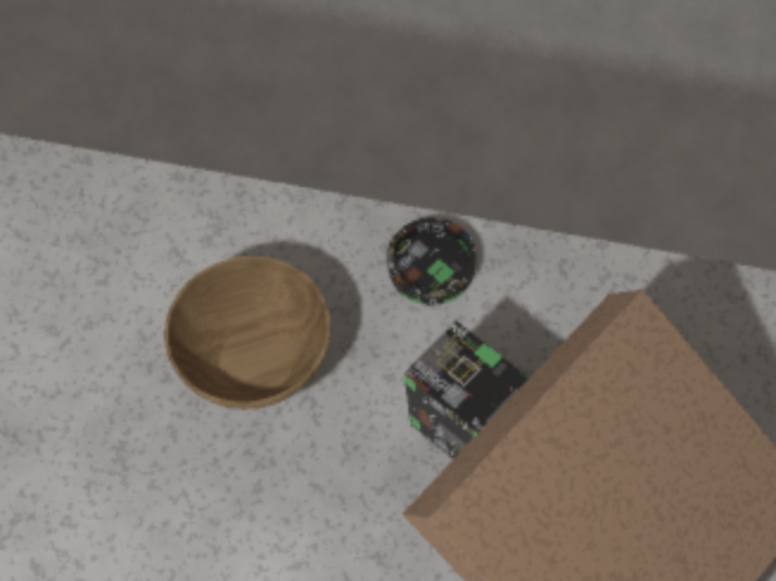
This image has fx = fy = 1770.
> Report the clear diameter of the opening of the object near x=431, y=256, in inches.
2 inches
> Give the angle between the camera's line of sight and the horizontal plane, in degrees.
63 deg
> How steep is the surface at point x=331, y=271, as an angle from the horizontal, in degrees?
0 deg
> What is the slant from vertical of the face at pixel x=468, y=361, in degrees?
90 deg
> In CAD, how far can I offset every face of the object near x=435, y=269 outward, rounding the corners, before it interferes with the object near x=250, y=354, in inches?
2 inches
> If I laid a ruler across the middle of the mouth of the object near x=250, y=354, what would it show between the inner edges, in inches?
4 inches
